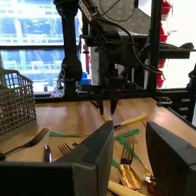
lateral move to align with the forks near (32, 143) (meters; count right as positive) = -0.22
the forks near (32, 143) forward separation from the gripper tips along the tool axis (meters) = 0.28
